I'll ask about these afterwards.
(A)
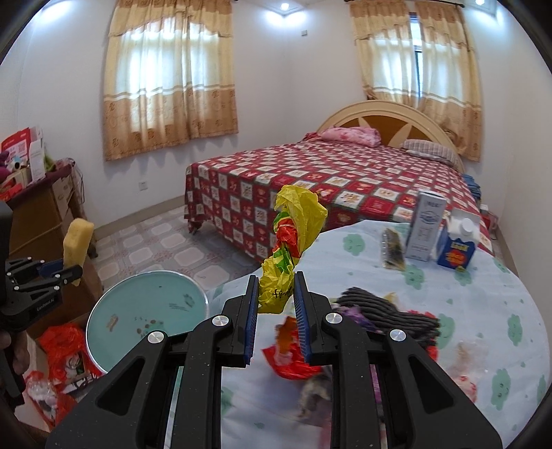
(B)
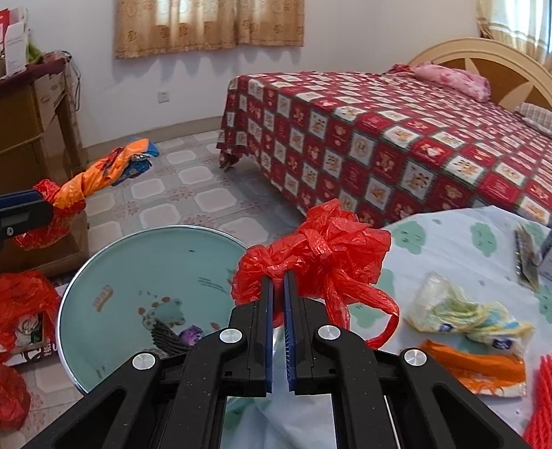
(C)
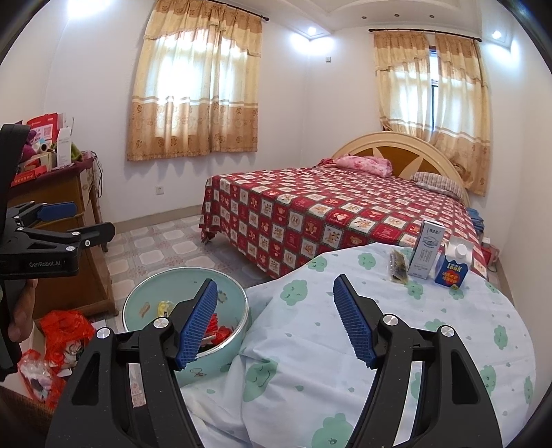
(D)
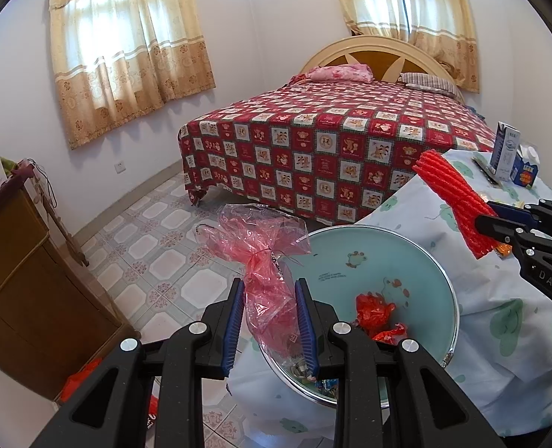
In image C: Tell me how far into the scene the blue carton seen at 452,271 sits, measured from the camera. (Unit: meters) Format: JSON {"result_m": 0.34}
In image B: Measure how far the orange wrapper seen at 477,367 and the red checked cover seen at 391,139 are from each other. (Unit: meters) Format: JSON {"result_m": 0.60}
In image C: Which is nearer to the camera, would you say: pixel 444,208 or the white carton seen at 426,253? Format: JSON {"result": "white carton seen at 426,253"}
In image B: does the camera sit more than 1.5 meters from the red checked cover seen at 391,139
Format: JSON {"result": false}
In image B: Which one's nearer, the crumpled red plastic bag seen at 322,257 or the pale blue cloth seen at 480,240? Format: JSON {"result": "crumpled red plastic bag"}
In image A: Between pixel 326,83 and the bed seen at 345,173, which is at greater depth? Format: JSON {"result": "pixel 326,83"}
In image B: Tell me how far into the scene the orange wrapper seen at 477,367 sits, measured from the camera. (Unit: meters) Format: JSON {"result_m": 0.15}
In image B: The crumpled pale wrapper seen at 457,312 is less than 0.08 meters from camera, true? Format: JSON {"result": false}
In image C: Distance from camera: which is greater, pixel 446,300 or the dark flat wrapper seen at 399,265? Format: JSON {"result": "dark flat wrapper seen at 399,265"}
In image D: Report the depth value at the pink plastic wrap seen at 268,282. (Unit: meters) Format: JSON {"result_m": 0.12}
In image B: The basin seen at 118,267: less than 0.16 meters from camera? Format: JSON {"result": false}
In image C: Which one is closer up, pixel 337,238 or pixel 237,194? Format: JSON {"result": "pixel 337,238"}
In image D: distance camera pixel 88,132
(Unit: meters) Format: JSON {"result_m": 1.16}
